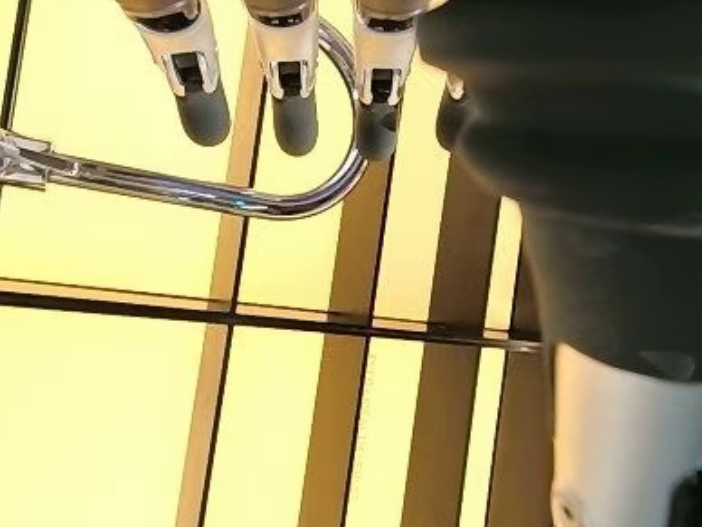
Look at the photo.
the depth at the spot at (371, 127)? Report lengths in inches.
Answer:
8.4 in.
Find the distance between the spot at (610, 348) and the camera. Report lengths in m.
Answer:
0.063 m.
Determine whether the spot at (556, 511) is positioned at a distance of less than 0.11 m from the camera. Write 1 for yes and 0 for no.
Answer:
1
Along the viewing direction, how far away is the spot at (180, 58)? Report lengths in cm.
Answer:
15.4 cm.
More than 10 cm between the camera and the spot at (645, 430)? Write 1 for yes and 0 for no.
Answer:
0
